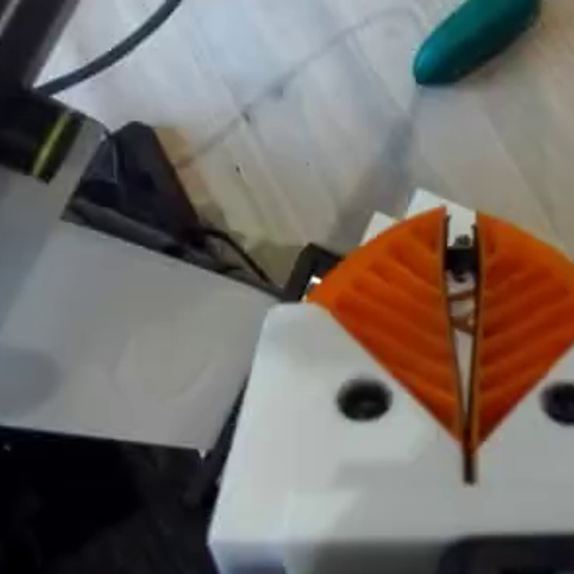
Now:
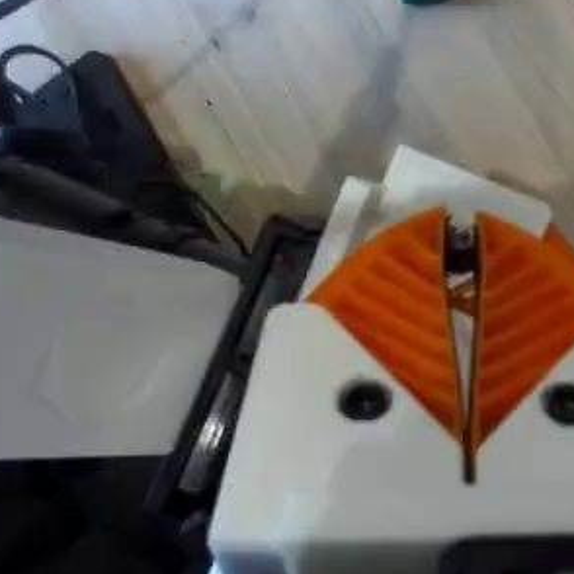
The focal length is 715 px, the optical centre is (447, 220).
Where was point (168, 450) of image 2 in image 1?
[209, 445]
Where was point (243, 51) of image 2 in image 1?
[270, 124]
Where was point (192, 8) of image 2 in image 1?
[227, 86]
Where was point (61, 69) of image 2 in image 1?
[106, 136]
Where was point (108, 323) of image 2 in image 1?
[172, 327]
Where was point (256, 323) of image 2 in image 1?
hidden
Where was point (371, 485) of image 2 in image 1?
on the gripper
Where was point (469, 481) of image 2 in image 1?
on the gripper
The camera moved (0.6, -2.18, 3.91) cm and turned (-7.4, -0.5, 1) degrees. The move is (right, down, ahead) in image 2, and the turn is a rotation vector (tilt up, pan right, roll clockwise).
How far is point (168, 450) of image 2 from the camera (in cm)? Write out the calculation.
In image 1: (209, 445)
Lens distortion: small
Corrected for the turn = (209, 445) rotated by (7.4, 0.5, -1) degrees = (226, 350)
Shift in y = 350 − 450 = -100 px
Pixels from centre = 350 − 220 = 130 px
Depth = (focal length × move down − pixels from centre × move ahead) / shift = (715 × (-2.18) − 130 × 3.91) / (-100) = (-1558.7 − 508.3) / (-100) = -2067 / (-100) = 20.7 cm
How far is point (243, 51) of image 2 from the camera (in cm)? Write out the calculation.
In image 1: (270, 124)
Lens distortion: small
Corrected for the turn = (270, 124) rotated by (7.4, 0.5, -1) degrees = (270, 31)
Shift in x = 270 − 243 = 27 px
Pixels from centre = 270 − 447 = -177 px
Depth = (focal length × move right − pixels from centre × move ahead) / shift = (715 × 0.6 − (-177) × 3.91) / 27 = (429 − (-692.07)) / 27 = 1121.07 / 27 = 41.5 cm
